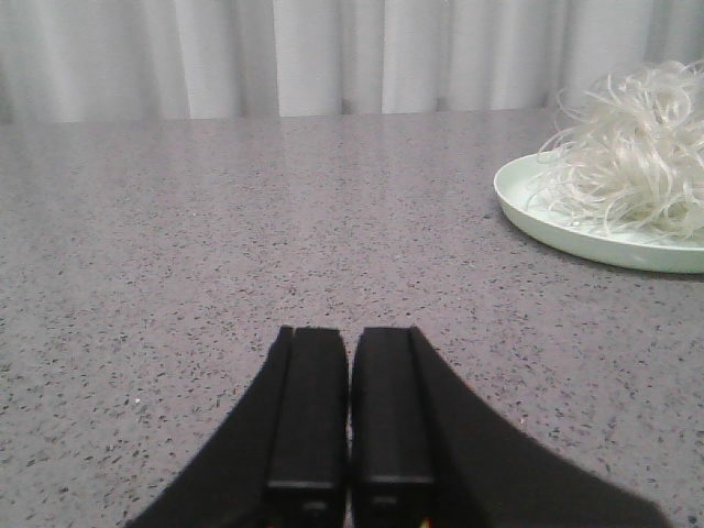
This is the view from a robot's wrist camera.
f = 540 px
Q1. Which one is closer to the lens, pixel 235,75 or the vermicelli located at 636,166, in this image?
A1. vermicelli located at 636,166

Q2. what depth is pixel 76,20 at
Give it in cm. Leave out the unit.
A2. 65.9

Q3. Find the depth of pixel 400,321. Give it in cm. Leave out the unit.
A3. 26.5

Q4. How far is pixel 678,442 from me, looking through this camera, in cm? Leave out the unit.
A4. 19.1

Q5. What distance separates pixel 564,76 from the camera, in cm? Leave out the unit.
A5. 69.6

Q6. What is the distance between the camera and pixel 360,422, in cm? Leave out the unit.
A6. 8.7

